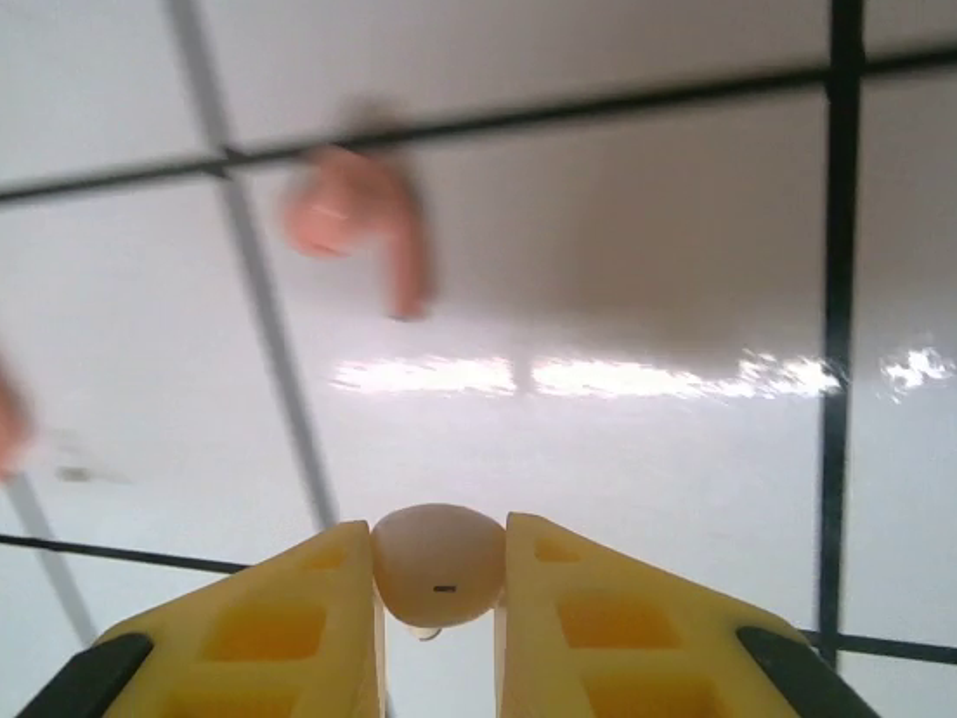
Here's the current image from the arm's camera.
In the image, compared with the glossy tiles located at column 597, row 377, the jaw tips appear lower.
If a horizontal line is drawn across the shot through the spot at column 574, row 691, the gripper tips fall above it.
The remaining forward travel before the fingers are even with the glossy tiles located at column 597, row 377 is 34 mm.
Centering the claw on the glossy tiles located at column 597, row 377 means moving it 28 mm to the right and 8 mm up.
